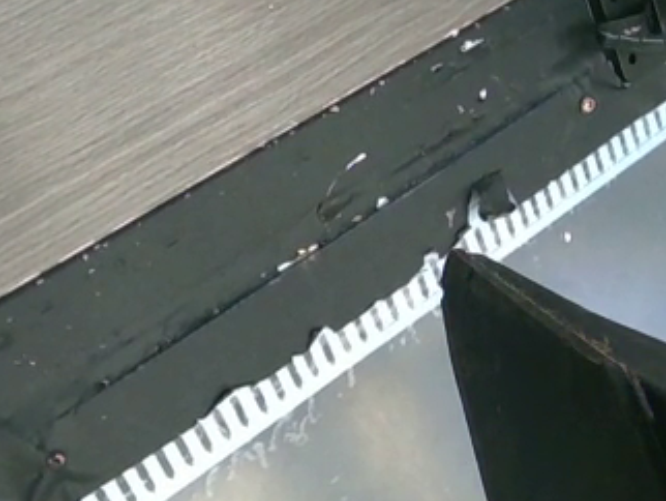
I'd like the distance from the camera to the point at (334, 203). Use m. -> 0.42
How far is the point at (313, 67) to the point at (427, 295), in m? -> 0.14
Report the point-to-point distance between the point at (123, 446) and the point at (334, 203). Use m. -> 0.16
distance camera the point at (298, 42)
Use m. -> 0.39
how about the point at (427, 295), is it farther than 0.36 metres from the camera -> yes
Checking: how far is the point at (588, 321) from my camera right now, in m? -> 0.11
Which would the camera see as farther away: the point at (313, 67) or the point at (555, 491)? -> point at (313, 67)
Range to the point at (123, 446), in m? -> 0.38
